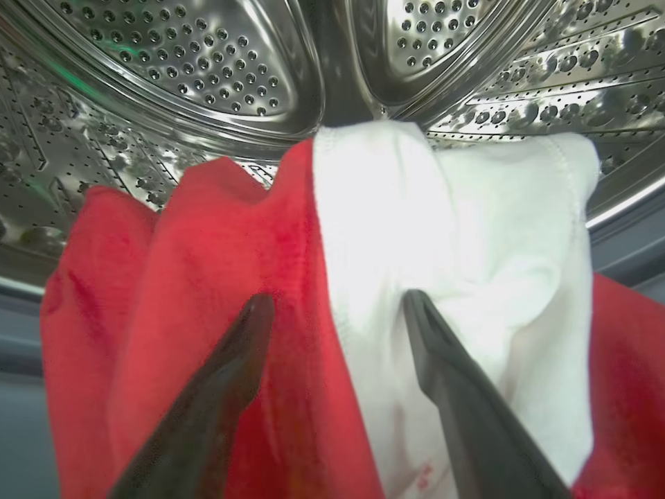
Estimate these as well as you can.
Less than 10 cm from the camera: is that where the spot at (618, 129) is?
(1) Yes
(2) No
(2) No
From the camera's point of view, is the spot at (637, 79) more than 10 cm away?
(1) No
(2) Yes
(2) Yes
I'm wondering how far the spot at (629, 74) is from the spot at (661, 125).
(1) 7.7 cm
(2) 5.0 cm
(2) 5.0 cm
